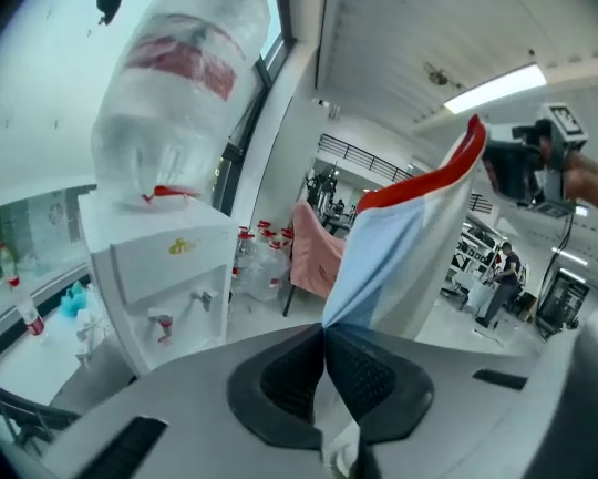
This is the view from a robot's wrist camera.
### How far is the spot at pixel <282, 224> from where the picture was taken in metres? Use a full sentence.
Looking through the camera, the spot at pixel <282, 224> is about 1.80 metres away.

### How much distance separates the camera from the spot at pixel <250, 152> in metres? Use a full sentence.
Looking through the camera, the spot at pixel <250, 152> is about 1.63 metres away.

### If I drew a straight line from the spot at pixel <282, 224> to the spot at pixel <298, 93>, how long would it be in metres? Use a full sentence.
The direct distance between the spot at pixel <282, 224> and the spot at pixel <298, 93> works out to 1.52 metres.

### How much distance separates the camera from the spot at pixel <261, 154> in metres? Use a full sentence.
The distance from the camera to the spot at pixel <261, 154> is 1.63 metres.

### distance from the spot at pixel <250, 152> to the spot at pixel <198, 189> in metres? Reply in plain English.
Straight-line distance, the spot at pixel <250, 152> to the spot at pixel <198, 189>: 1.56 metres.

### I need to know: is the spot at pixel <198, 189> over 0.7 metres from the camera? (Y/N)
N

